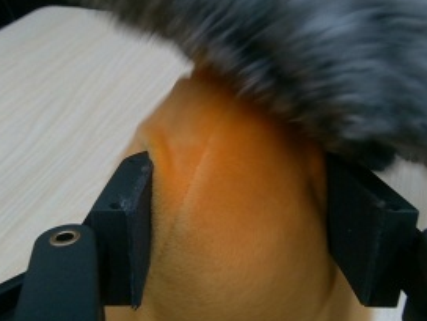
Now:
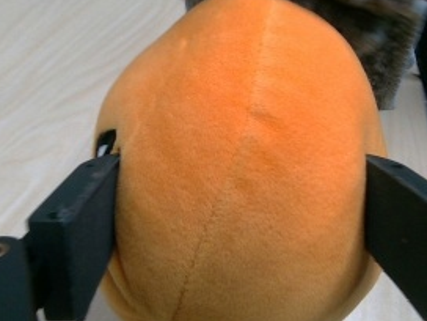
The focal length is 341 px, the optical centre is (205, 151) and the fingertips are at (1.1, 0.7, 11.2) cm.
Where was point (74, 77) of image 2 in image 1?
[124, 135]
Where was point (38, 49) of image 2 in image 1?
[95, 111]
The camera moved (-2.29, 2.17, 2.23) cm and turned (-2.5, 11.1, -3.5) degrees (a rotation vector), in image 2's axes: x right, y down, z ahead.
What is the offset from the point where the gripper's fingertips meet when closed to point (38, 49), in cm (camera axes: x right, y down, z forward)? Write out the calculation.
Same point in image 1: (95, 111)
Lens distortion: small
Without the rotation = (95, 111) rotated by (2.5, -11.1, 3.5) degrees = (19, 82)
Disparity in y = 82 - 49 = 33 px
Pixels from centre = 82 - 151 = -69 px
Depth = (focal length * move down - pixels from centre * move ahead) / disparity = (341 * 2.17 - (-69) * 2.23) / 33 = (739.97 - (-153.87)) / 33 = 893.84 / 33 = 27.1 cm
Right of the camera: about -13.4 cm
Down from the camera: about -8.2 cm
Offset = (right, down, depth) - fingertips = (-13.4, -8.2, 27.1) - (1.1, 0.7, 11.2) = (-14.5, -8.9, 15.9) cm
If I closed now, would that point be between the fingertips? no
